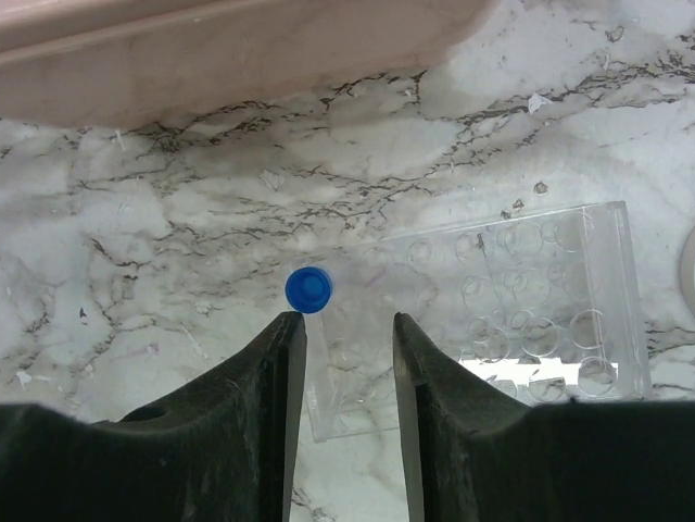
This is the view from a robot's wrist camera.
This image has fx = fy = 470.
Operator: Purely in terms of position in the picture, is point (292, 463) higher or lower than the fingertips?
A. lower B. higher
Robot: A
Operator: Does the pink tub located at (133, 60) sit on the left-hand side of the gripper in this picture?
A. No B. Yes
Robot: B
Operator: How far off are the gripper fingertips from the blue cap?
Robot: 26 mm
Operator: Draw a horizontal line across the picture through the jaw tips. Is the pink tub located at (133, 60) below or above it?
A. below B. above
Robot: B
